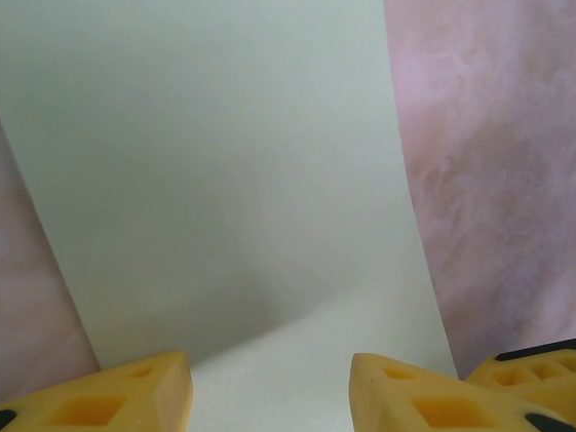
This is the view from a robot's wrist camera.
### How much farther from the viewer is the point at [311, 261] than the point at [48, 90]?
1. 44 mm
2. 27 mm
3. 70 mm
1. 44 mm

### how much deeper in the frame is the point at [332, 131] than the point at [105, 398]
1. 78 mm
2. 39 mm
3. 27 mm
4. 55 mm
2. 39 mm

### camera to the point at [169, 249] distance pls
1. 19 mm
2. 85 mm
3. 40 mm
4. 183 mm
2. 85 mm

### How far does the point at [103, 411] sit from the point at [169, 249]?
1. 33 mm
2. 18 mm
1. 33 mm

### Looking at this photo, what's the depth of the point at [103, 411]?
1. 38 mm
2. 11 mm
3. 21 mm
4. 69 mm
4. 69 mm

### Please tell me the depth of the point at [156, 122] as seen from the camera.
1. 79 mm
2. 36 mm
1. 79 mm

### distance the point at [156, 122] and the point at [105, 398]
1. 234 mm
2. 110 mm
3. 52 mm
3. 52 mm

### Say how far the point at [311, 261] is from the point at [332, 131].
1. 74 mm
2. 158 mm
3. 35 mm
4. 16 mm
3. 35 mm

